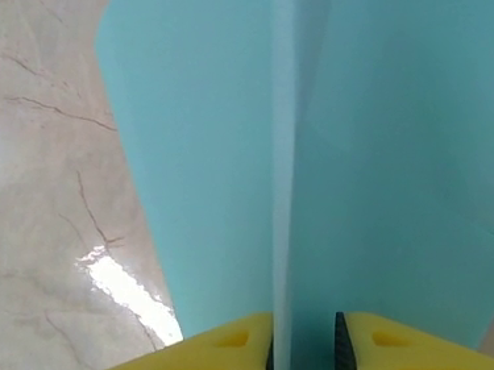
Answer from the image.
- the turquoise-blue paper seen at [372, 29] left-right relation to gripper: right
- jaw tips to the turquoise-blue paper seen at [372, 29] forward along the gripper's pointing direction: 27 millimeters
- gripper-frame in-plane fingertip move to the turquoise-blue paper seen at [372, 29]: right by 11 millimeters, then up by 49 millimeters
